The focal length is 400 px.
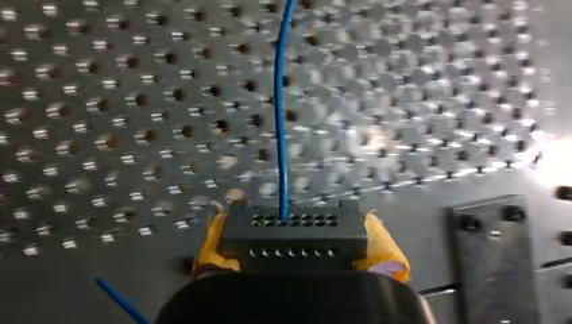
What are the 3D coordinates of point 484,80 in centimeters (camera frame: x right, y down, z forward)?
(11.9, -5.6, 24.7)

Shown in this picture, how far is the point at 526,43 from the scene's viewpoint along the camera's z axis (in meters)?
0.249

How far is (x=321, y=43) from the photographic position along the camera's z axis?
23.0cm

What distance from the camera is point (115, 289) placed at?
22.5 cm

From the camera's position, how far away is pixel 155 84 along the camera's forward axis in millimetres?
218

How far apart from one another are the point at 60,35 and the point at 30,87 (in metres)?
0.030

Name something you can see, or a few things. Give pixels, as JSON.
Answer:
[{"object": "dark grey connector block", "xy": [290, 227]}, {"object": "thin blue cable", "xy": [281, 122]}]

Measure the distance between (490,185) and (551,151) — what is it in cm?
4.6

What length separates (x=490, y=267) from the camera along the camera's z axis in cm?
25.3

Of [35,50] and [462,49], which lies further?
[462,49]

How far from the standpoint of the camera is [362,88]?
9.30 inches

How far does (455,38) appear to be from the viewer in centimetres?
24.2

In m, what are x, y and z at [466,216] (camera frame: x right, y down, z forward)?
(0.109, 0.026, 0.249)

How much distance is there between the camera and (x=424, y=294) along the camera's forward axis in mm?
254

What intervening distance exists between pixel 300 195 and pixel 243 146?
0.043 metres

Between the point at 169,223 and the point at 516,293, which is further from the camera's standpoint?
the point at 516,293

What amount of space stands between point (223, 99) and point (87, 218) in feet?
0.319
